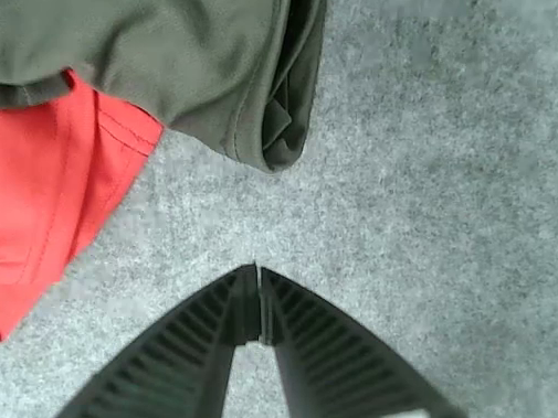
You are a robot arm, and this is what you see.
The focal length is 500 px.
Query: Now find how far the red shirt seen at (13, 194) is from the point at (44, 202).
A: 2.5 cm
B: 1.2 cm
Result: B
Query: how far the olive shirt seen at (136, 28) from the point at (239, 207)
A: 9.2 cm
B: 5.4 cm
C: 15.7 cm
Result: A
Query: I need to know if the red shirt seen at (13, 194) is closer than 33 cm to the camera.
A: No
B: Yes
Result: B
Query: Not the pixel distance, the real one: how far is the point at (209, 94) from the point at (220, 222)?
A: 2.1 cm
B: 3.6 cm
C: 1.2 cm
D: 6.3 cm
Result: D
Query: Report the point-to-point distance between the point at (217, 320) and the point at (10, 261).
A: 9.8 cm
B: 22.6 cm
C: 14.9 cm
D: 34.2 cm
Result: C
Query: In this picture, how far from the camera is the olive shirt seen at (136, 28)?
A: 11.0 cm
B: 20.3 cm
C: 37.5 cm
Result: B
